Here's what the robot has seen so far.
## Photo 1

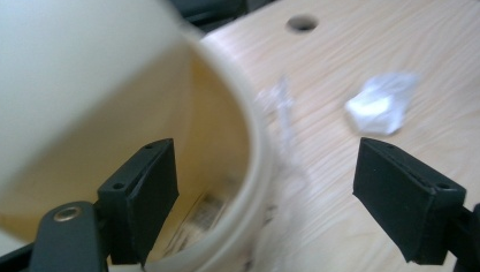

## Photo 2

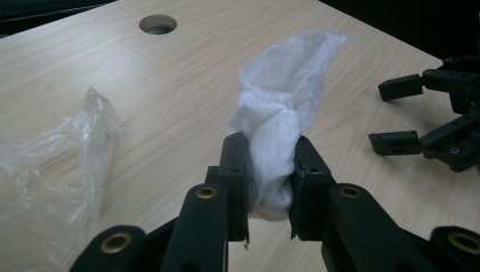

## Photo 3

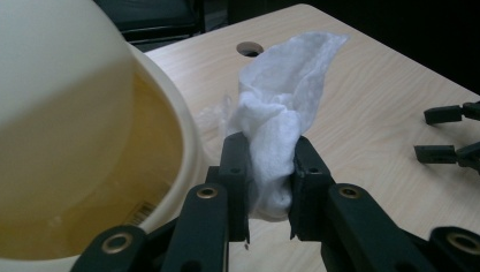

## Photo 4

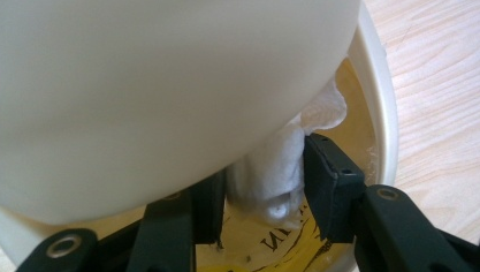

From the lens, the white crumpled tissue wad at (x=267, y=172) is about 87mm away.
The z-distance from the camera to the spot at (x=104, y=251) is 60mm.
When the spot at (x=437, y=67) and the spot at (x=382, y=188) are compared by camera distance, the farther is the spot at (x=437, y=67).
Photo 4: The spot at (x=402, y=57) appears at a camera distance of 267mm.
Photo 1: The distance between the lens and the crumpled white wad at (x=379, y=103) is 295mm.
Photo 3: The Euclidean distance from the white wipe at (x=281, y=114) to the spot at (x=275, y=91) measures 19mm.
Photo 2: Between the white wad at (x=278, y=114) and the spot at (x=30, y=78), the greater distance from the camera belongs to the spot at (x=30, y=78).
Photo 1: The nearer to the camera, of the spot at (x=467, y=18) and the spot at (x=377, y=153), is the spot at (x=377, y=153).
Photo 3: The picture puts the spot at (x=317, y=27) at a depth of 515mm.
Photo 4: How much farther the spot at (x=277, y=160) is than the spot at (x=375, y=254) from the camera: 22mm.
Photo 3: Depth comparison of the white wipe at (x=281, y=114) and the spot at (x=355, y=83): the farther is the spot at (x=355, y=83).
